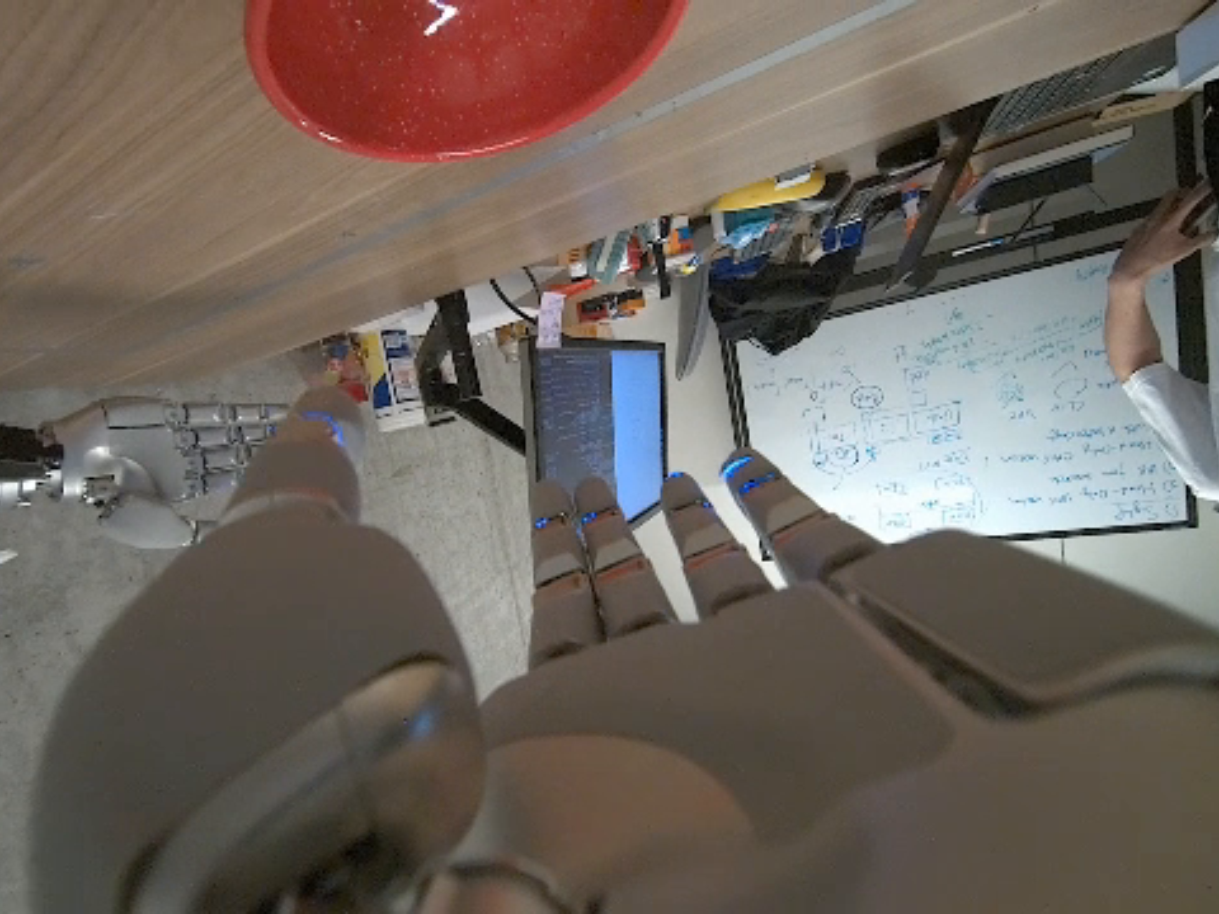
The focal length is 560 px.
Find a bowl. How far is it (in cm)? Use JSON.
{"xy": [455, 62], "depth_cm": 26.4}
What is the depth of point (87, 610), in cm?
85.8
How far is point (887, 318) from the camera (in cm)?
185.0
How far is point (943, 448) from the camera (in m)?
1.848
